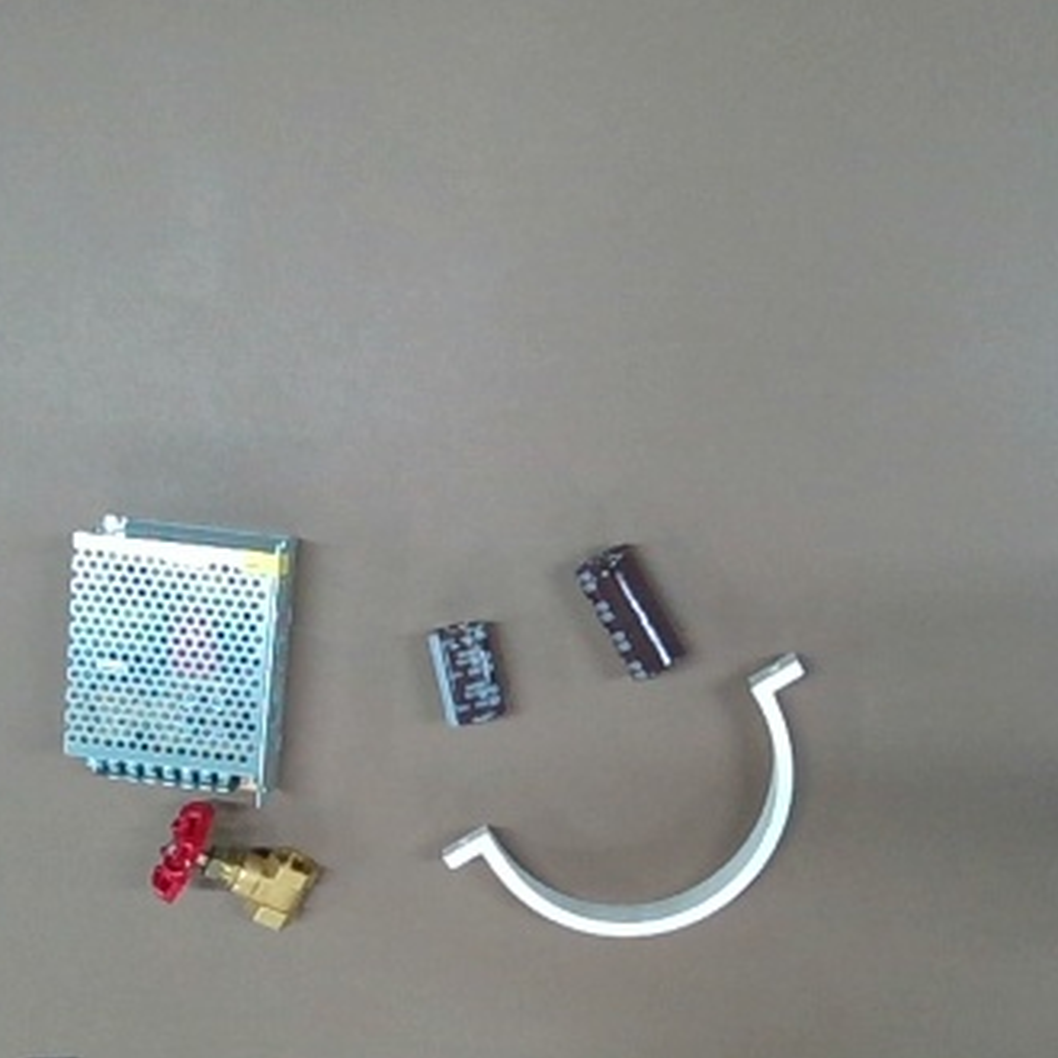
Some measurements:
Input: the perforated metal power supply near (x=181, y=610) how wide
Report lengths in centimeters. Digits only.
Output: 10
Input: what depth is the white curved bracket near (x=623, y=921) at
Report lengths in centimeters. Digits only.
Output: 62
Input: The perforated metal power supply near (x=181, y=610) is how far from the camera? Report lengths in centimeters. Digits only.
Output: 59
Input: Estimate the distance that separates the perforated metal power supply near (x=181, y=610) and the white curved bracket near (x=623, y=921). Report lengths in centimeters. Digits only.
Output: 26
